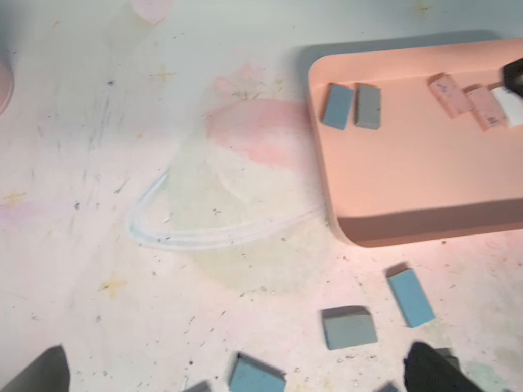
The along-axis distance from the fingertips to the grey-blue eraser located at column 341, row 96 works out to 307 mm.
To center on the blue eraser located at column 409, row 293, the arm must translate right.
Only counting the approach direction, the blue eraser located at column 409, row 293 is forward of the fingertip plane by 169 mm.
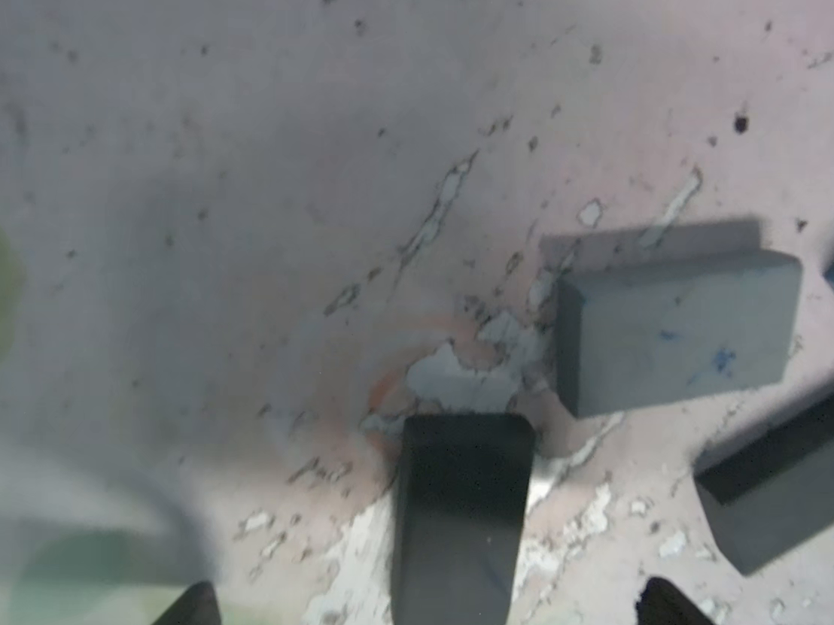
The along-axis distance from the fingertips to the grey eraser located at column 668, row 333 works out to 15 mm.
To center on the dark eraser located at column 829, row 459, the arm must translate right.
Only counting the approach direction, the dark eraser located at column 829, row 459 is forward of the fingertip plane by 20 mm.
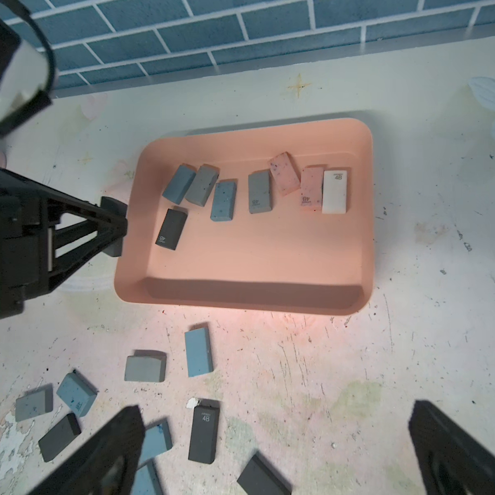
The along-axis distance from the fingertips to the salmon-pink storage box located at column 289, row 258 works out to 212 mm.
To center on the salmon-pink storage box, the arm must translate right.
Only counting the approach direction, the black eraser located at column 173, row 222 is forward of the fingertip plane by 264 mm.
